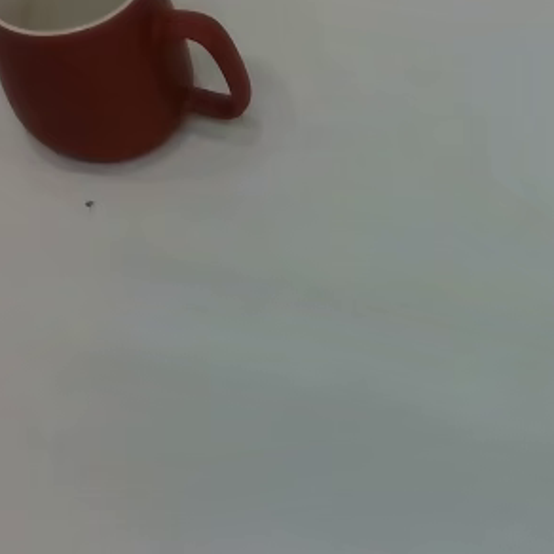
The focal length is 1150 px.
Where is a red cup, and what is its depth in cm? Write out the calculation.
Position in the image: (90, 46)
Edge pixels: (0, 79), (174, 7)
Size in pixels = √((174 − 0)² + (79 − 7)²) = 188 px
Physical size ≈ 9.0 cm
Depth = focal length × physical size ÷ size in pixels = 1150 × 9.0 ÷ 188 = 55.1 cm
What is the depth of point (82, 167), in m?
0.597
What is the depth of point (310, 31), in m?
0.639
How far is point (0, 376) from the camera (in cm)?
53.8
